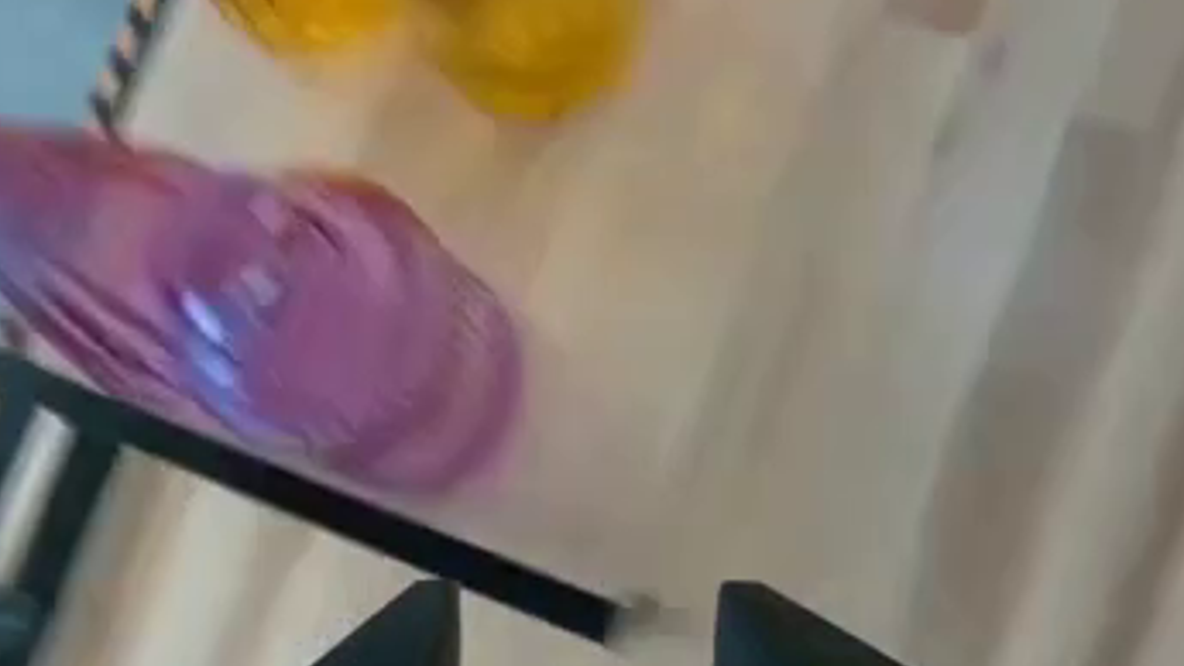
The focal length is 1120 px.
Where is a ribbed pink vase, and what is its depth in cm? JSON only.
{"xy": [145, 293], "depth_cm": 25.9}
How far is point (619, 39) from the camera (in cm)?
29.7
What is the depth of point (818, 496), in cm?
42.8
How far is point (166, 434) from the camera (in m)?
0.29
